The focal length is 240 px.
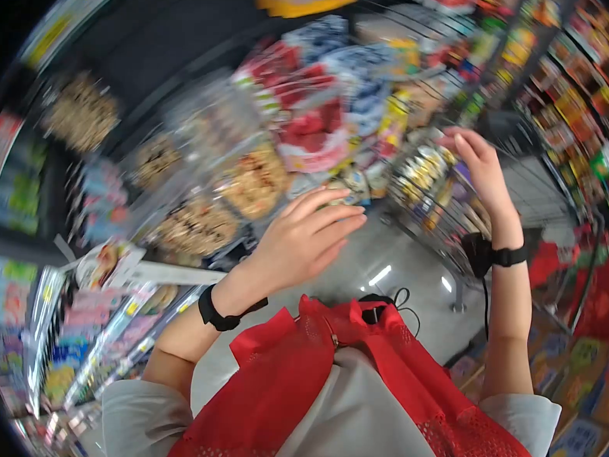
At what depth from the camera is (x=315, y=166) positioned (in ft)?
1.94

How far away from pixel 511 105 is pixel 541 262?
5.914ft

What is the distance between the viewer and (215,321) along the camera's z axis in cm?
26.9

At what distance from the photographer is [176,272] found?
0.46 m

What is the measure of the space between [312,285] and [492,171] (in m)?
1.19

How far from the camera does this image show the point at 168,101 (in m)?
0.43

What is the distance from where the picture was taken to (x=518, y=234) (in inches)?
8.84

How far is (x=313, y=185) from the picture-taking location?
66.5 centimetres

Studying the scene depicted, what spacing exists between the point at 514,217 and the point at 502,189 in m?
0.04

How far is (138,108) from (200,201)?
31.2 centimetres

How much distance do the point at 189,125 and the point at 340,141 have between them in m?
0.36

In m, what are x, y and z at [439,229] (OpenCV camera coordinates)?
(0.530, -0.001, 0.833)

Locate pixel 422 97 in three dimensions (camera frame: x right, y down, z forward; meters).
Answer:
(0.430, -0.512, 0.730)

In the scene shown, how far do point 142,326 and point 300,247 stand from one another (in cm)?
65.6

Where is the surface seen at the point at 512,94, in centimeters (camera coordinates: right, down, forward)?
(176.0, -124.0, 122.5)

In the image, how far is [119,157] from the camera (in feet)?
1.47

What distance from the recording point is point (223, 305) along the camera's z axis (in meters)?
0.26

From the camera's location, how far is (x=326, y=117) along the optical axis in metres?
0.45
